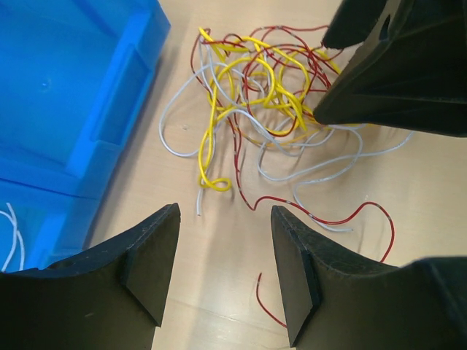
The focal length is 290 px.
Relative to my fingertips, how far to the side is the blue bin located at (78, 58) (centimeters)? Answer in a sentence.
To line the gripper up with the blue bin located at (78, 58), it needs to move 14.2 centimeters left.
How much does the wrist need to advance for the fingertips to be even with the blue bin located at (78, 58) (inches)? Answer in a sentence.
Counting only the direction the gripper points, the blue bin located at (78, 58) is ahead of the jaw tips by 6.9 inches.
